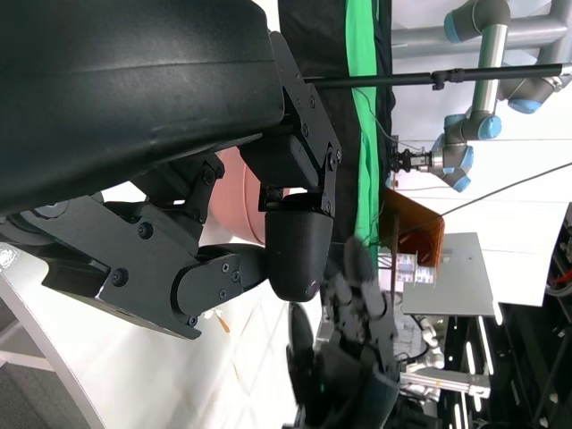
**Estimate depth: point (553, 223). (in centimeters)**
Close to 209.6 centimeters.

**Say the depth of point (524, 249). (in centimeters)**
Its depth is about 222.2 centimeters.

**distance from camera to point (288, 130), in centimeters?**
11.8 centimeters or so.

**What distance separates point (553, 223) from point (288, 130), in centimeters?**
Approximately 252.9 centimeters.

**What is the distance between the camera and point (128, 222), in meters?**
0.087 meters.

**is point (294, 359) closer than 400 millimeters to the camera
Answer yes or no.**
Yes.

